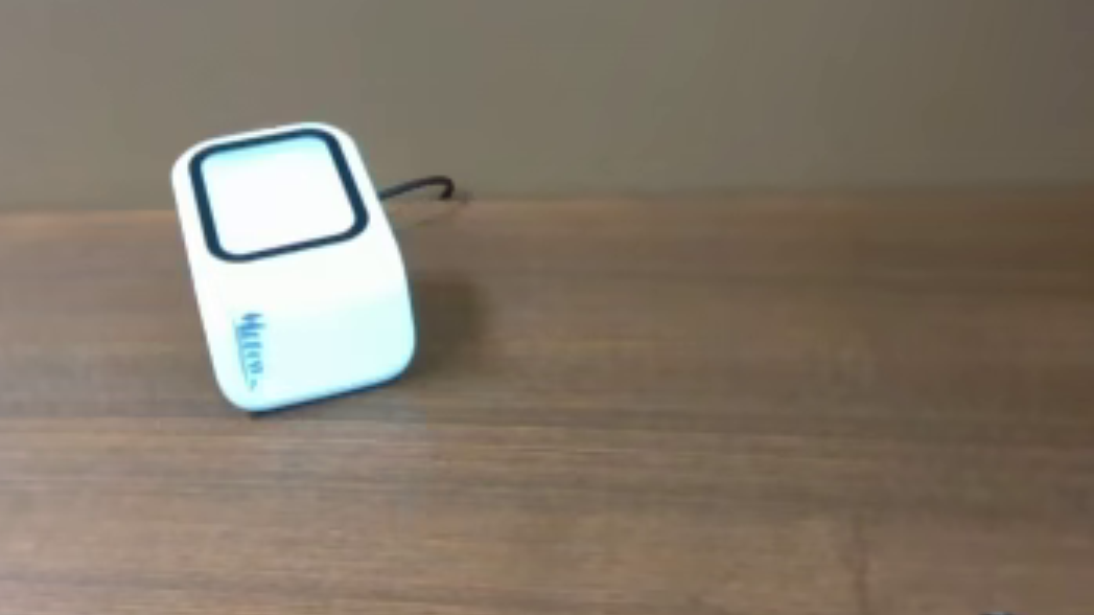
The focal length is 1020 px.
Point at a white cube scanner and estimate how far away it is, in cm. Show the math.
Position in the image: (299, 274)
Edges: (196, 284), (392, 241)
Size in the image = √((392 − 196)² + (284 − 241)²) = 201 px
Physical size ≈ 8.5 cm
Depth = focal length × physical size / size in the image = 1020 × 8.5 / 201 = 43.1 cm
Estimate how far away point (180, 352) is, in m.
0.50
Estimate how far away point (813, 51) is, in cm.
56.1
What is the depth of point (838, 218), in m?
0.56
